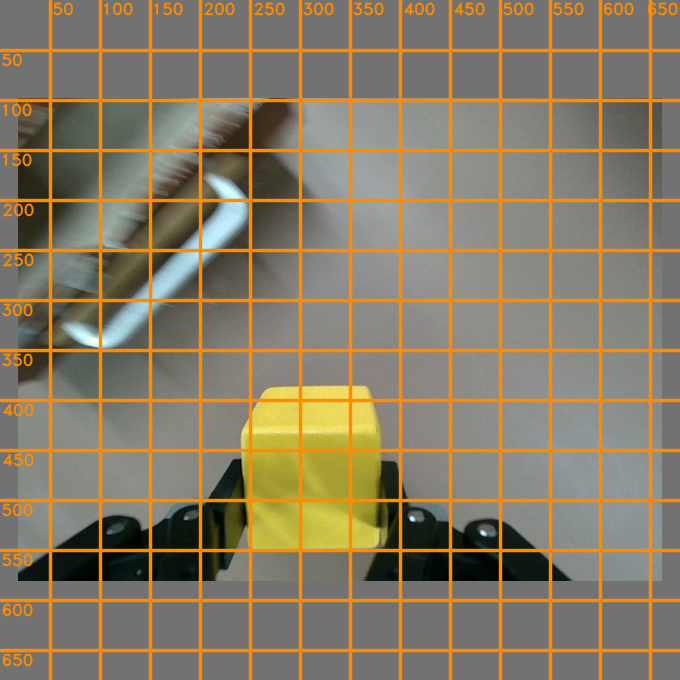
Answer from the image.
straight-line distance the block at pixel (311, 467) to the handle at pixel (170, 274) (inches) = 8.5
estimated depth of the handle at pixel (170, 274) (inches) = 11.6
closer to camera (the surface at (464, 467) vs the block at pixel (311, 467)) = block at pixel (311, 467)
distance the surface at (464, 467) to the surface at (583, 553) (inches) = 7.0
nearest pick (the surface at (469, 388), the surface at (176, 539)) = surface at (176, 539)
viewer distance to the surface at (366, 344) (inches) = 17.4
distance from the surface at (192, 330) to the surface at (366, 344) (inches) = 7.9
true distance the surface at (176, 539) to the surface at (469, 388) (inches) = 15.3
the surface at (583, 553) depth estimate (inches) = 18.0
